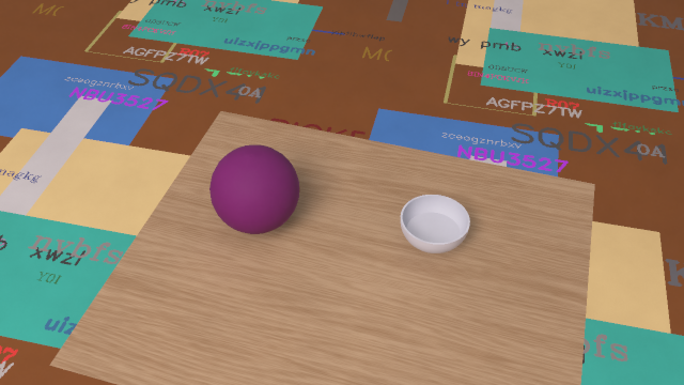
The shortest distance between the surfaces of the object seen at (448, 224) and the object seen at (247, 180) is 77 mm.
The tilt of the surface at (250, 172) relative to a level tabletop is 25°.
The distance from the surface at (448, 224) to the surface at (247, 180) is 159 mm.
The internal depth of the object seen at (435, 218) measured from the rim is 14 mm.
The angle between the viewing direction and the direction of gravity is 46°.
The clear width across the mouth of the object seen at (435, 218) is 49 mm.
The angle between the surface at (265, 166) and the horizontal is 23°.
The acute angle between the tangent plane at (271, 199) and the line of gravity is 26°.
